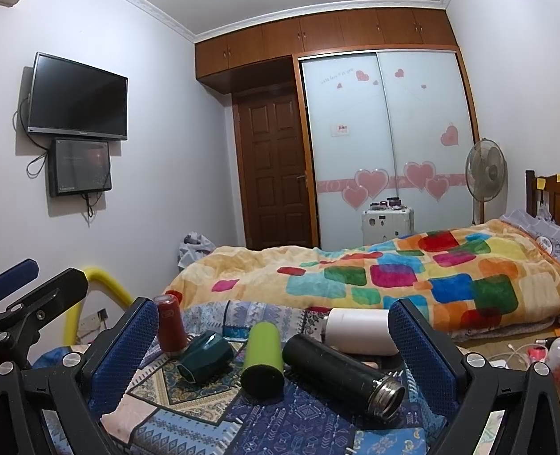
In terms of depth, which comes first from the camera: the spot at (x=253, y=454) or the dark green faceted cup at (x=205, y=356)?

The spot at (x=253, y=454).

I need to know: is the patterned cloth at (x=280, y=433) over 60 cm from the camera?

Nope.

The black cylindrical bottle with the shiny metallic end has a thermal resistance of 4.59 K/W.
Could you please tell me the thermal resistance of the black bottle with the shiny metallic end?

Its thermal resistance is 4.59 K/W.

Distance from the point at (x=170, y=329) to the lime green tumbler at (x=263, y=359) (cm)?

20.8 cm.

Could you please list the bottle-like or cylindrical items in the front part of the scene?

Reddish-pink, dark green, light green, black and white cylindrical items

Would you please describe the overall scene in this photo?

This is a bedroom with pale walls, a dark wooden door and sliding wardrobe doors decorated with hearts. Several cylindrical containers lie or stand on patterned fabric in front of a colourful bedspread. Black gripper fingers with dark blue pads frame the lower part of the view.

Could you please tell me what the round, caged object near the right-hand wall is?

It is an electric fan.

